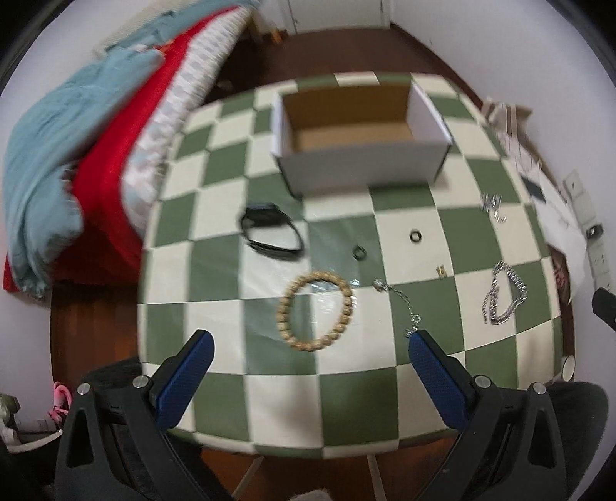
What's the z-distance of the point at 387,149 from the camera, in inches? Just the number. 7.8
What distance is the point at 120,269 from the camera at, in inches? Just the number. 18.8
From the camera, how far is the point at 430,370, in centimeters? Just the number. 8.4
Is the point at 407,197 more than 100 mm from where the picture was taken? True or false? true
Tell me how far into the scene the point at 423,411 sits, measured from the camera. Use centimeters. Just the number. 17.9
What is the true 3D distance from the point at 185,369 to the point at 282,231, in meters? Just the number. 0.197
